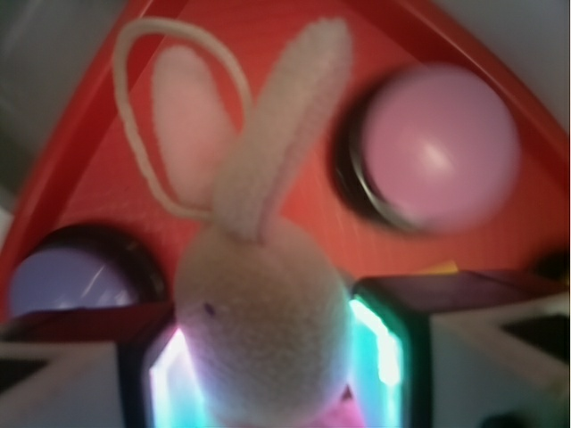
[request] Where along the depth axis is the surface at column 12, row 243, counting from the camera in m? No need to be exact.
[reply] 0.15 m.
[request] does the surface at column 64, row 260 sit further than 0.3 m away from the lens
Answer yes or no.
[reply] No.
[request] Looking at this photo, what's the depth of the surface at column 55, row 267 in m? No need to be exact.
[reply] 0.14 m.
